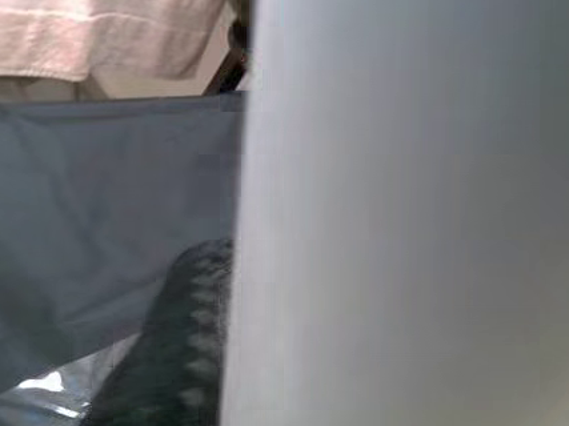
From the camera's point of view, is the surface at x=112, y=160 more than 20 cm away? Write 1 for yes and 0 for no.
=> 1
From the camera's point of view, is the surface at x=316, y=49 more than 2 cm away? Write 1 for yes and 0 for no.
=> 1
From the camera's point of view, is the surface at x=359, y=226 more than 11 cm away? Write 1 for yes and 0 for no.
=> 0
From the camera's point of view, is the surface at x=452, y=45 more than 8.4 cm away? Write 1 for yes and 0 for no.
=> 0
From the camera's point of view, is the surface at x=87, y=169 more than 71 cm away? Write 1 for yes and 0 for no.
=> 0
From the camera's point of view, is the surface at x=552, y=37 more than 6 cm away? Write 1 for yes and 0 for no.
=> 0
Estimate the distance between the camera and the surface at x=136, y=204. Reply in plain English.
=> Close to 38.0 cm.
